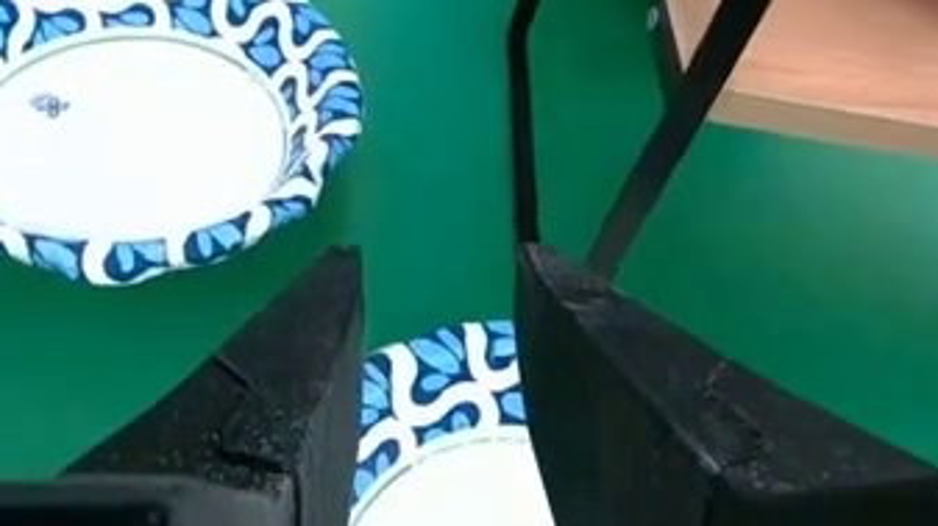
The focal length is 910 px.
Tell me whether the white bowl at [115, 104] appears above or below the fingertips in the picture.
above

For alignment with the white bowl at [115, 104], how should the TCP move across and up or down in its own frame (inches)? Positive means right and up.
[-4.9, -2.8]

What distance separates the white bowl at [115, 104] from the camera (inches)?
15.6

